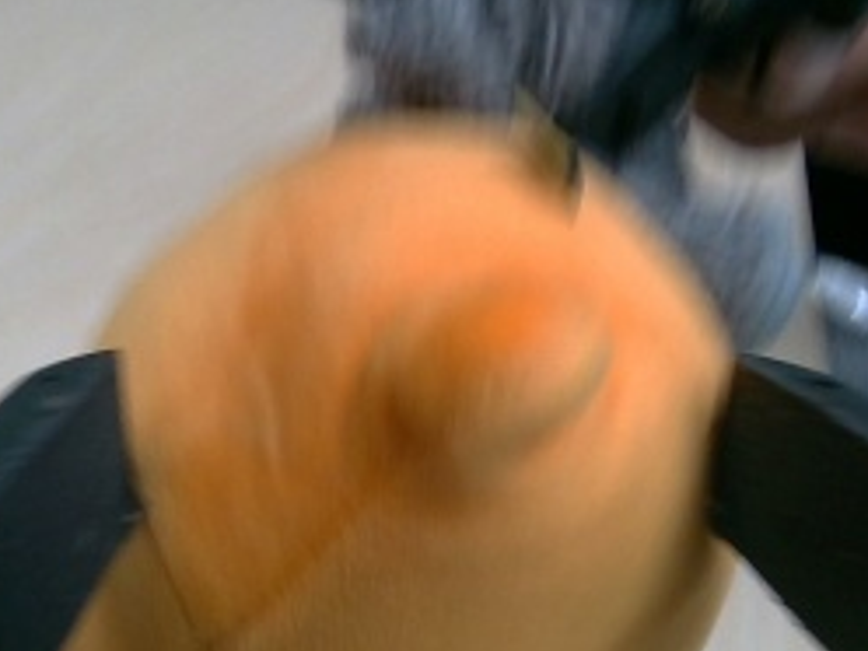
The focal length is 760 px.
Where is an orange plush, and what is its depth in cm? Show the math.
Position in the image: (411, 586)
Opposite edges: (131, 439), (708, 439)
Span in the image = 708 - 131 = 577 px
Physical span: about 7.0 cm
Depth = focal length * physical span / span in the image = 760 * 7.0 / 577 = 9.2 cm
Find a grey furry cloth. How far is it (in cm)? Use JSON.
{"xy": [491, 15], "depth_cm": 13.5}
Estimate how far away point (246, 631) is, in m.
0.086
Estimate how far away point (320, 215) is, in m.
0.106
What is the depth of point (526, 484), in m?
0.082
